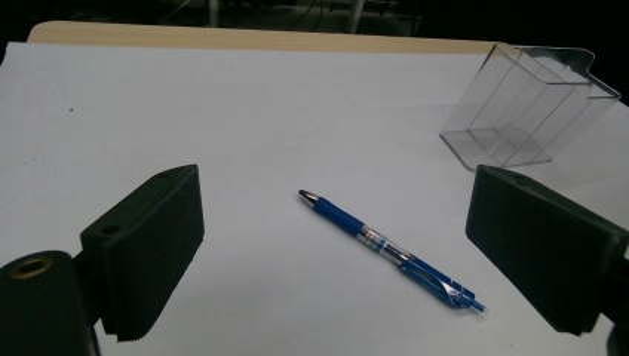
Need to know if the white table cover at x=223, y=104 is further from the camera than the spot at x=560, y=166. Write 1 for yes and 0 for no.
0

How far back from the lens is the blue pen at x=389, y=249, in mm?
231mm

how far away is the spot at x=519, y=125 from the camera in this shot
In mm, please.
267mm

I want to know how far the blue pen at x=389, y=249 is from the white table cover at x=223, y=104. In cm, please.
20cm

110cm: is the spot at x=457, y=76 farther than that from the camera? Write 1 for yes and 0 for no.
0

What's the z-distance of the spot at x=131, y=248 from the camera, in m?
0.06m

